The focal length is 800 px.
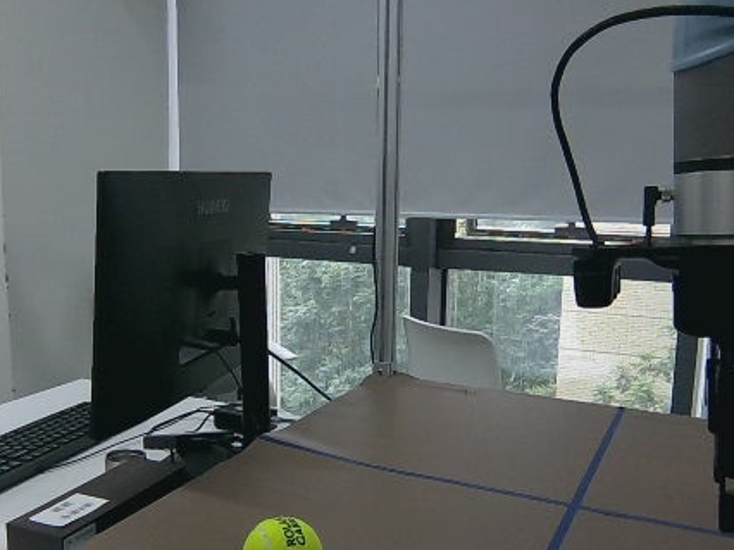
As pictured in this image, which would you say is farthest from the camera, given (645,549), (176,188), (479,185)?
(479,185)

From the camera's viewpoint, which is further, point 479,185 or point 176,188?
point 479,185

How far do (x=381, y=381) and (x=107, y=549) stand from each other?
65.1cm

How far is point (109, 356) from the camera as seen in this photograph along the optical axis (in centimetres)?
94.4

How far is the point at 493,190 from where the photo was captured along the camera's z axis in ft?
8.101

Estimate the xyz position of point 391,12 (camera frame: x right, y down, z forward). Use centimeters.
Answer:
(3.8, -40.7, 126.7)

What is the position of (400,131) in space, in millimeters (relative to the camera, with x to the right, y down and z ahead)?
(53, -230, 1303)

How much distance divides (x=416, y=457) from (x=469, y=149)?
1632 millimetres

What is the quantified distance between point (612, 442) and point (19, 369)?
5.694 ft

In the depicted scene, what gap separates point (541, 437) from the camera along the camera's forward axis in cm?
107.2

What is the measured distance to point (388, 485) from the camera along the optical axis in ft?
2.958

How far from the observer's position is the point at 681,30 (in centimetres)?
48.8

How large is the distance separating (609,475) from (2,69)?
1.891m

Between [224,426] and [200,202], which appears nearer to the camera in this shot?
[200,202]

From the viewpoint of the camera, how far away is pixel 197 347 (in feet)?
3.742

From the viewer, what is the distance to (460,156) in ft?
8.177

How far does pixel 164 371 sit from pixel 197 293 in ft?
0.407

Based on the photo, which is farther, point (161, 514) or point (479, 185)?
point (479, 185)

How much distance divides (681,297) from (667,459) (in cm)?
58.6

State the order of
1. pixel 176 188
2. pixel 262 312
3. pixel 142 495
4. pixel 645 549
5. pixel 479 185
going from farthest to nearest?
pixel 479 185, pixel 262 312, pixel 176 188, pixel 142 495, pixel 645 549

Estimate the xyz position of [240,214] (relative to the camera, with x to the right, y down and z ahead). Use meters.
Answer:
(-0.196, -0.093, 1.232)

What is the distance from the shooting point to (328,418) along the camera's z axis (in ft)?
3.706

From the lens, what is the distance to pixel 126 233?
3.127 ft
